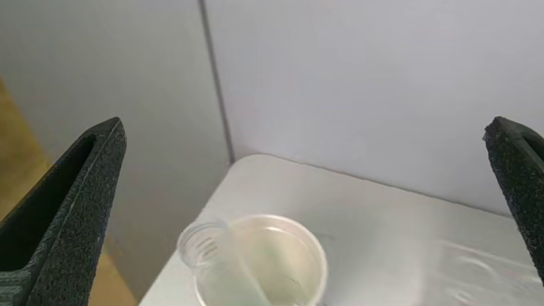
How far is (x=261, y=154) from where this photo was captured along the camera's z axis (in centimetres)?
47.2

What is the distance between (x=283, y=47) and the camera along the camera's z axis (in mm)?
369

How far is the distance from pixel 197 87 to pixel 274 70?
0.10m

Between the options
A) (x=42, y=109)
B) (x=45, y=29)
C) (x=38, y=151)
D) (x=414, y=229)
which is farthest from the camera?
(x=38, y=151)

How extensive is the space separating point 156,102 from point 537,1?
37.9 cm

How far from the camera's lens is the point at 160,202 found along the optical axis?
2.278ft

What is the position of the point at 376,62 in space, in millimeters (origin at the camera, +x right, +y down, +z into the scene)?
(78, -68, 341)

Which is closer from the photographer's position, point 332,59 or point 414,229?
point 332,59

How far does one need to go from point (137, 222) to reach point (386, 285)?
0.55 meters

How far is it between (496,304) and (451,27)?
8.00 inches

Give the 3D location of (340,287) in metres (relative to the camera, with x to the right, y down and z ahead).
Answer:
(0.055, 0.109, 0.373)

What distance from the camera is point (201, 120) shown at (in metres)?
0.49

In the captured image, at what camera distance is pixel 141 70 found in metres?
0.48

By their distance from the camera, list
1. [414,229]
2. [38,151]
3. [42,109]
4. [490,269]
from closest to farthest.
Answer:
[490,269], [414,229], [42,109], [38,151]

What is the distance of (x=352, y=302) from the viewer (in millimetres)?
363

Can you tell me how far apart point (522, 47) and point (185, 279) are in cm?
30.8

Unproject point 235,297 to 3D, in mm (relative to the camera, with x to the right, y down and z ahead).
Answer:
(-23, 91, 289)

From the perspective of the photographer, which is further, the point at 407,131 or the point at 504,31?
the point at 407,131

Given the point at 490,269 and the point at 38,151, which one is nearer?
the point at 490,269

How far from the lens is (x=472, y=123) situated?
0.34m

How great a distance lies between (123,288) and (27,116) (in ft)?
2.17

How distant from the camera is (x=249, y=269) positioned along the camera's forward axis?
0.30m

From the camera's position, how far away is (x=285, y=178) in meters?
0.45
